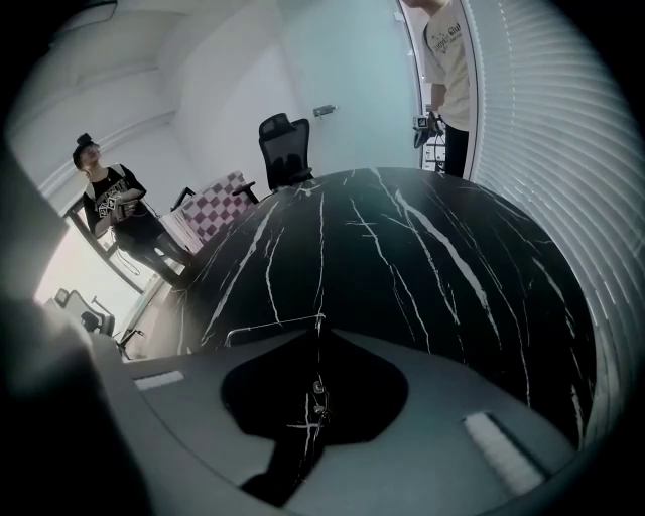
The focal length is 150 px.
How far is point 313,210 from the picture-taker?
1.079 feet

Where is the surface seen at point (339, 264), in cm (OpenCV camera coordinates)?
(2.4, 1.3, 20.3)

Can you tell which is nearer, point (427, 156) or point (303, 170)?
point (303, 170)

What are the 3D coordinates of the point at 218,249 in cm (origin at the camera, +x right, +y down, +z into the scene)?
(-25.4, -1.4, 33.3)

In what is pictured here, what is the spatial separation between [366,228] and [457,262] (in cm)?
14.0

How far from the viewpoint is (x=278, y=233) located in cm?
30.0

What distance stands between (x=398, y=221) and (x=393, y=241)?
0.051 meters

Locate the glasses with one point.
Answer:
(270, 326)

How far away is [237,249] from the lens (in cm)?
30.3

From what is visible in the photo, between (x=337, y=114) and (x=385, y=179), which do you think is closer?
(x=385, y=179)

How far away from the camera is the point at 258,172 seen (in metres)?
1.782

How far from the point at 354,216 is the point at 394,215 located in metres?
0.072

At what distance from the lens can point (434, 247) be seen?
17.7 cm

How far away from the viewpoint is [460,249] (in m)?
0.162

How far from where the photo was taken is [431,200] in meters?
0.250

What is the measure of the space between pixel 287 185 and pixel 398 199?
1.304 metres

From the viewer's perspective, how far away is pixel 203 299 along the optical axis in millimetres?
224

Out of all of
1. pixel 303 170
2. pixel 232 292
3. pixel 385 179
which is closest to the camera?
pixel 232 292
